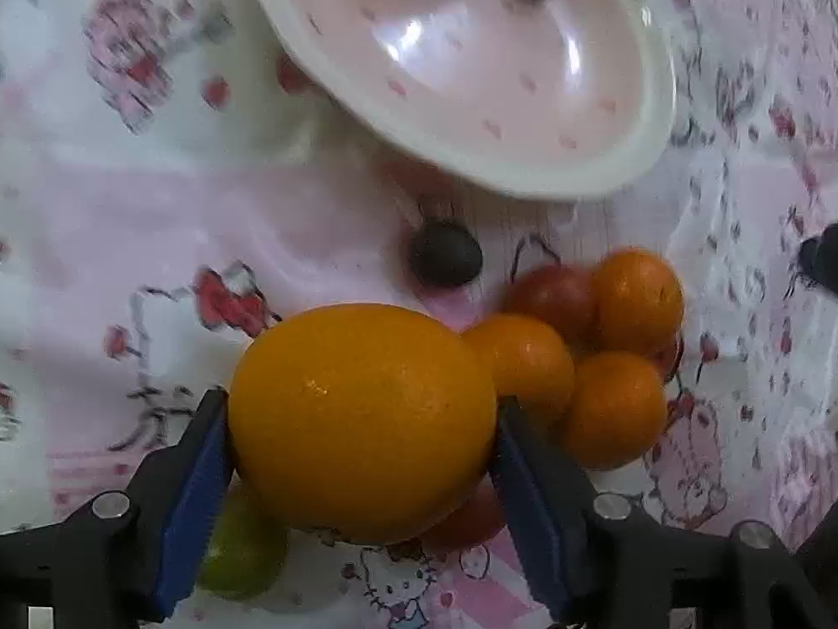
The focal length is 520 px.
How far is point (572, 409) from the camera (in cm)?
15.7
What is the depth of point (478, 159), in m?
0.16
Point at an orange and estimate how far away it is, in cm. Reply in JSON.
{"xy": [363, 414], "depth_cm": 9.4}
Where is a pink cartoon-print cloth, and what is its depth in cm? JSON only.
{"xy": [44, 170], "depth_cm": 13.0}
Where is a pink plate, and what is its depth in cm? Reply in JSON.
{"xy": [551, 97], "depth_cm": 20.5}
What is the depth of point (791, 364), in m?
0.22
